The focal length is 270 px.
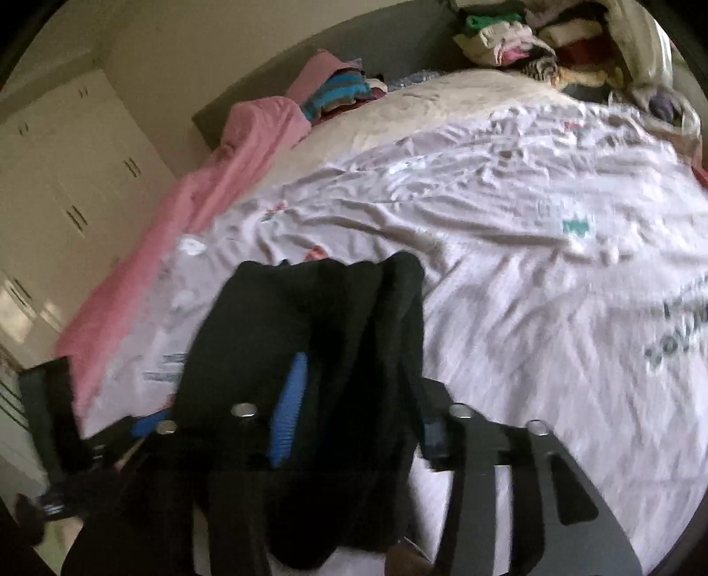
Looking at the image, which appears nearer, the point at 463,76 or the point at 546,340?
the point at 546,340

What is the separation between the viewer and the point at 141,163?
6.125 ft

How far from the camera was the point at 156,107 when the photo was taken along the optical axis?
64.46 inches

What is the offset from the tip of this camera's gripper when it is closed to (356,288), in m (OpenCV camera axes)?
(0.002, -0.038, 0.049)

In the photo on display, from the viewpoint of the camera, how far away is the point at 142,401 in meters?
0.305

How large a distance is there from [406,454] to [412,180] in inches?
13.29

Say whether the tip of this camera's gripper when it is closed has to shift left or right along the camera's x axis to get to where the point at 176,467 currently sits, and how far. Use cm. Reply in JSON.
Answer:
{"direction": "left", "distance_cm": 4.8}

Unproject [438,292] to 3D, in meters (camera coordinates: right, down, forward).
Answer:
(0.069, 0.002, 0.210)

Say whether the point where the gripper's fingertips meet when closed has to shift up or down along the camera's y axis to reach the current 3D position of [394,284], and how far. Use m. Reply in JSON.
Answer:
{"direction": "up", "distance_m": 0.041}

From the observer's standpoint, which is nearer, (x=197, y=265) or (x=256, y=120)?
(x=197, y=265)

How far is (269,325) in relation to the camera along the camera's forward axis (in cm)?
19.5

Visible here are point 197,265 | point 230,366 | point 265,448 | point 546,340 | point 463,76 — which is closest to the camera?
point 265,448

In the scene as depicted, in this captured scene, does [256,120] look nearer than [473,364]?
No

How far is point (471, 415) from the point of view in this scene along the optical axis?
2.88 inches

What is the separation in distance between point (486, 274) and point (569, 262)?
74 millimetres

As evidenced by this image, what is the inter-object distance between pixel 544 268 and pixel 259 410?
21.2cm

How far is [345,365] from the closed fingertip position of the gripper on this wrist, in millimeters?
17

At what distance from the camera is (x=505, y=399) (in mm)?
136

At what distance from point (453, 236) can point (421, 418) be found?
0.203 meters

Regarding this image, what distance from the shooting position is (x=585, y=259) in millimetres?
156

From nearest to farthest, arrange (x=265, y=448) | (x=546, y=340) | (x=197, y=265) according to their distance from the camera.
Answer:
1. (x=265, y=448)
2. (x=546, y=340)
3. (x=197, y=265)

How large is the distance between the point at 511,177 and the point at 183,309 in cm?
52.8

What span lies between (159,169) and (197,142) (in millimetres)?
597

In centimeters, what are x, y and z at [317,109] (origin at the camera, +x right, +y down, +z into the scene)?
(-18.8, -99.2, 124.2)

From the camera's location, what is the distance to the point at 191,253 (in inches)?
24.15

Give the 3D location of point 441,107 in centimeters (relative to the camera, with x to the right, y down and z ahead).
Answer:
(26.5, -53.9, 63.9)

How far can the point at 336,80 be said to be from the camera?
3.831 ft
